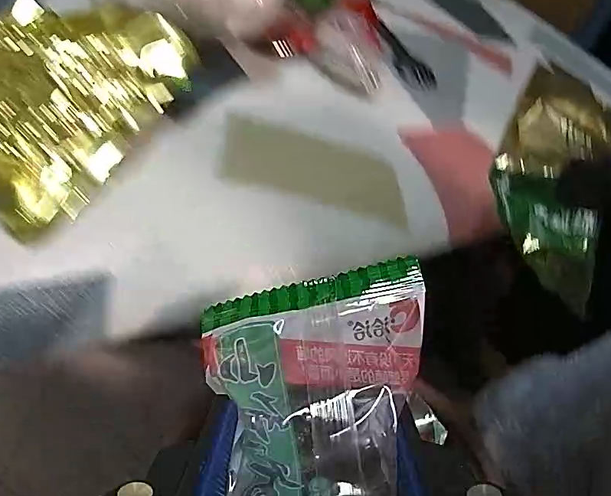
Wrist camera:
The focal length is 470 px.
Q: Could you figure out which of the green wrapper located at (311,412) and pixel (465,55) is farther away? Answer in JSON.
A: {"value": "pixel (465,55)"}
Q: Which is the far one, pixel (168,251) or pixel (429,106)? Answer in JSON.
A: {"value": "pixel (429,106)"}
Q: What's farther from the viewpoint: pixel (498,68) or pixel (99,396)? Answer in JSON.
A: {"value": "pixel (99,396)"}
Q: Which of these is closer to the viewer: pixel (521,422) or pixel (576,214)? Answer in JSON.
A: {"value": "pixel (576,214)"}
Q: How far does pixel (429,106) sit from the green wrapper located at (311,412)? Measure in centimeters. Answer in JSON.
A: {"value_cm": 21.6}
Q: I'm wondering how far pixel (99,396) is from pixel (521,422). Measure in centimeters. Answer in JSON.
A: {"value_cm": 52.8}
